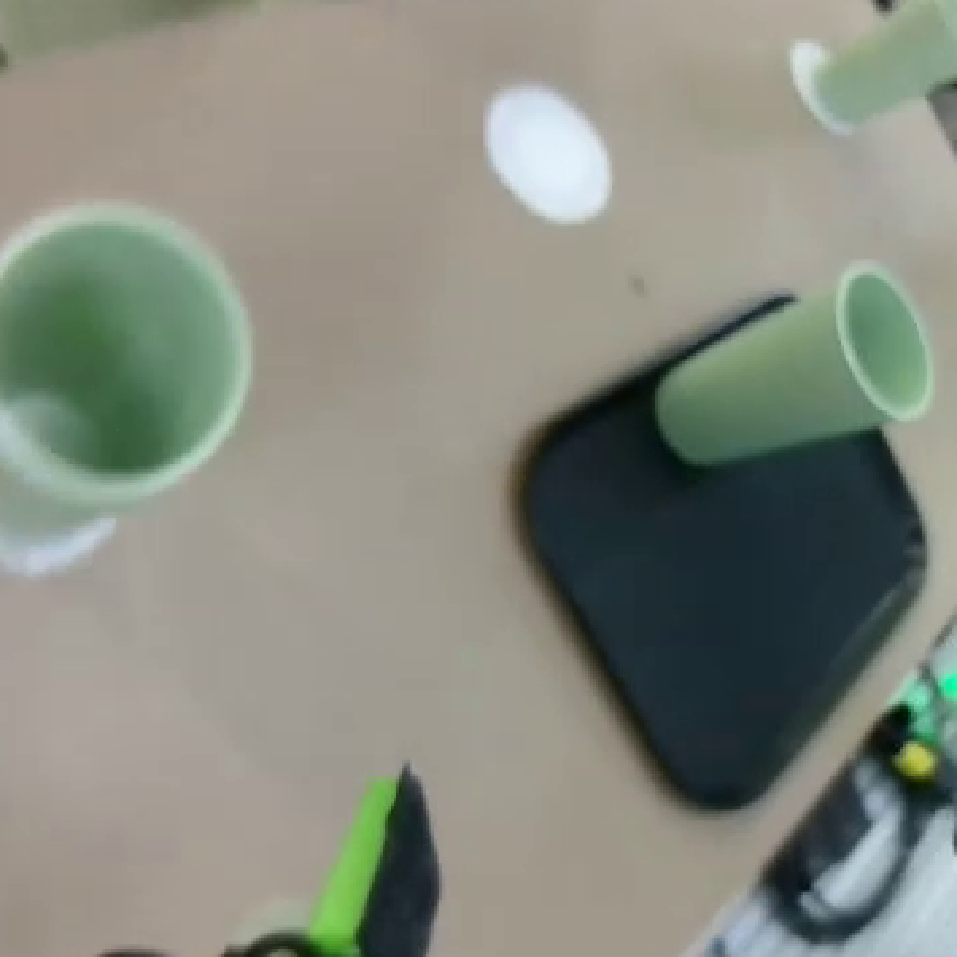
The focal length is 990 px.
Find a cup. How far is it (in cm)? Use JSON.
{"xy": [837, 365], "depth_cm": 50.3}
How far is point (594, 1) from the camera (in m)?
0.691
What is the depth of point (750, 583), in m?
0.635
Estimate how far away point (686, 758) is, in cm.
56.5
